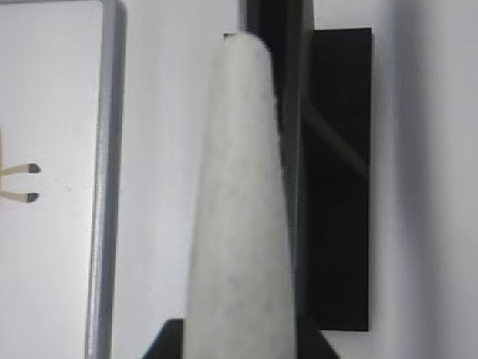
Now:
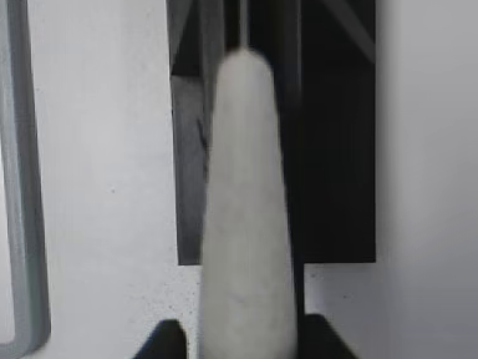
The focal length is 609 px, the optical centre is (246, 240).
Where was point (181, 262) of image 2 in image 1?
hidden
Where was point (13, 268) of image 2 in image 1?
[87, 323]
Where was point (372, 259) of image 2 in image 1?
[365, 329]
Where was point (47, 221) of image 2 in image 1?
[117, 288]
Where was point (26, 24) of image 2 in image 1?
[120, 147]
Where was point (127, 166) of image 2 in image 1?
[181, 250]
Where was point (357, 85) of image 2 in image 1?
[356, 198]
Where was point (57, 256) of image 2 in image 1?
[122, 316]
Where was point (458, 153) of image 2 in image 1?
[434, 253]
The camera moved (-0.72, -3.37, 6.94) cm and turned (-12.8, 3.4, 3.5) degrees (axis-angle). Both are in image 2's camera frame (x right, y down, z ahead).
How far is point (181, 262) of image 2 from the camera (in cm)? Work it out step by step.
In image 1: hidden, so can't triangulate
Depth by eye ≈ 24.5 cm
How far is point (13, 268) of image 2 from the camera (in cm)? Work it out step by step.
In image 1: (87, 323)
Lens distortion: small
With the camera's turn undone = (87, 323) rotated by (12.8, -3.4, -3.5) degrees = (50, 197)
Shift in y = 197 - 268 = -71 px
Pixels from centre = 197 - 240 = -43 px
Depth = (focal length * move down - pixels from centre * move ahead) / shift = (609 * (-3.37) - (-43) * 6.94) / (-71) = (-2052.33 - (-298.42)) / (-71) = -1753.91 / (-71) = 24.7 cm
